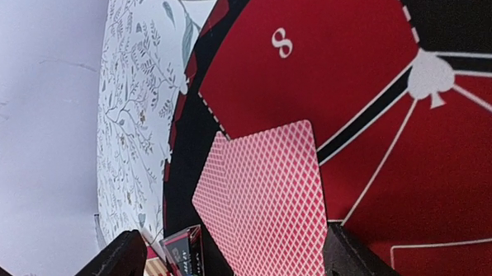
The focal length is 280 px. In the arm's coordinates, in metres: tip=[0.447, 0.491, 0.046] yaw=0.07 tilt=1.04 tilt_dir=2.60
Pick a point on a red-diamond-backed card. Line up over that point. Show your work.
Red-diamond-backed card: at (272, 170)
Spot straight below the gripper: (292, 224)
Gap right in the picture ≈ -0.012 m
Gap up in the picture ≈ 0.023 m
Picture right, in the arm's axes = (cos(yaw), sin(yaw)) = (cos(0.07), sin(0.07)) = (0.998, 0.070)
Picture up, in the arm's axes = (-sin(yaw), cos(yaw)) = (-0.070, 0.998)
Move = gap right × picture right + gap up × picture up = -0.012 × (0.998, 0.070) + 0.023 × (-0.070, 0.998) = (-0.014, 0.022) m
Goal = tip + move = (0.447, 0.491) + (-0.014, 0.022) = (0.433, 0.513) m
Length of the move = √((-0.014)² + 0.022²) = 0.026 m
Lined up before the move (within 0.02 m)? 0.026 ≥ 0.02, so no
